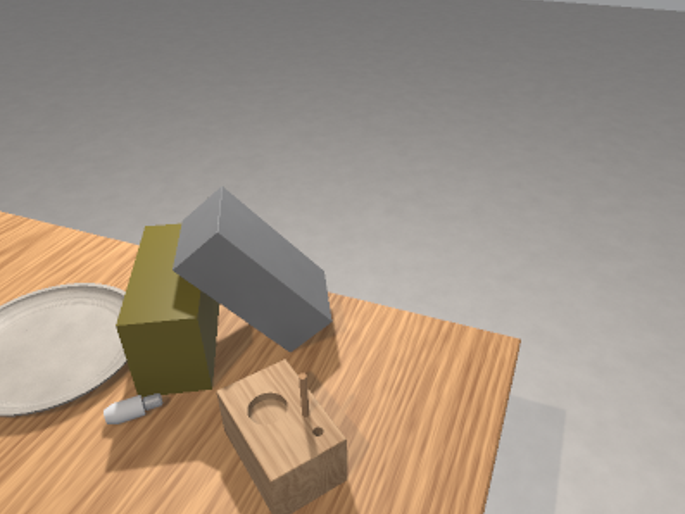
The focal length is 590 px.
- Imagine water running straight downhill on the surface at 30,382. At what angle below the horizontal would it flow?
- 0°
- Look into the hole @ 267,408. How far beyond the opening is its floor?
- 0.3in
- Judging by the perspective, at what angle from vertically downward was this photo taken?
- 54°
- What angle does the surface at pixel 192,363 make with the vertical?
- 0°
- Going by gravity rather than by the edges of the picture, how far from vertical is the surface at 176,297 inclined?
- 90°
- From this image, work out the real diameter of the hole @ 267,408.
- 1.1in
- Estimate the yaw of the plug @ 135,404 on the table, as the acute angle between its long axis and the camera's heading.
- 68°
